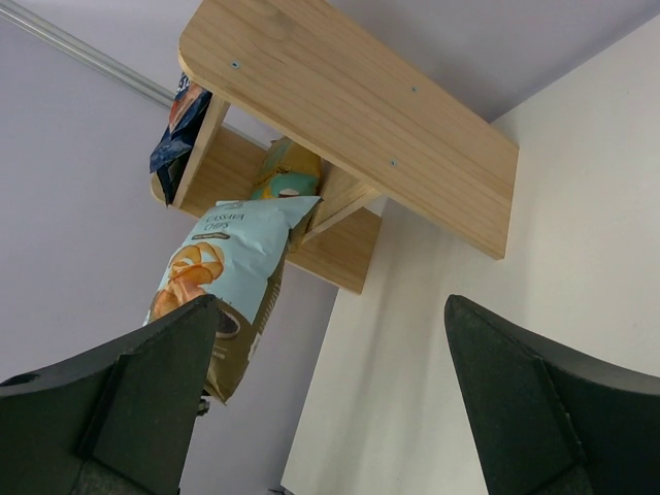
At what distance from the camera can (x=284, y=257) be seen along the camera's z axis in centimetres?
47.4

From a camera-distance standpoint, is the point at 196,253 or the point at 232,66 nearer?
the point at 232,66

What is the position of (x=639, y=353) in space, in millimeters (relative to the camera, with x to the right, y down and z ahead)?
(275, 91, 358)

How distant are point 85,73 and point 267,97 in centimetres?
68.8

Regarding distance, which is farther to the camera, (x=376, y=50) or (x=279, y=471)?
(x=279, y=471)

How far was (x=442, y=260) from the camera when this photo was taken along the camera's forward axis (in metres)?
0.679

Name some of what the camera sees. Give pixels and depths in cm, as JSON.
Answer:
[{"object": "bag", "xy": [227, 269], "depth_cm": 43.8}]

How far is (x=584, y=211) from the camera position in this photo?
0.476 metres

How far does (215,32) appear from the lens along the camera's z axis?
42.5 cm

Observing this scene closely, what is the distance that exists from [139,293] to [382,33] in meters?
0.676

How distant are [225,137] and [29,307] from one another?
489mm

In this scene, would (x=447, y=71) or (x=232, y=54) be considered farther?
(x=447, y=71)

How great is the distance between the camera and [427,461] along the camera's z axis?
0.516 metres

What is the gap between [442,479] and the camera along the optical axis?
19.01 inches

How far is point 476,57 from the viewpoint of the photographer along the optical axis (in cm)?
64.4

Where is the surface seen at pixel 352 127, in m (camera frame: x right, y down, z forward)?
(0.022, -0.149, 0.483)

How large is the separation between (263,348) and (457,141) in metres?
0.619

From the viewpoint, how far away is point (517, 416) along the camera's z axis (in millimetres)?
92
